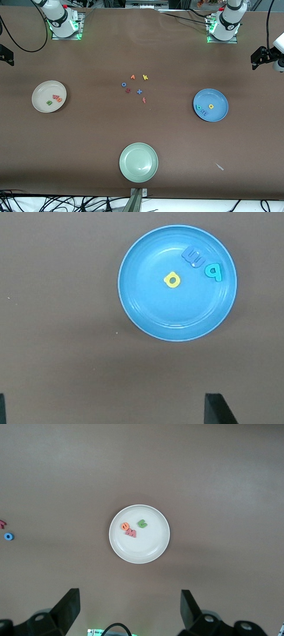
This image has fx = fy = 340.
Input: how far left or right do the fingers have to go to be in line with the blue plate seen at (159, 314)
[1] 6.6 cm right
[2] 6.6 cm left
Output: 1
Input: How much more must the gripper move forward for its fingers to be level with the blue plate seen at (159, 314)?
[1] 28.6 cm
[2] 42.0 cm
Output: 2
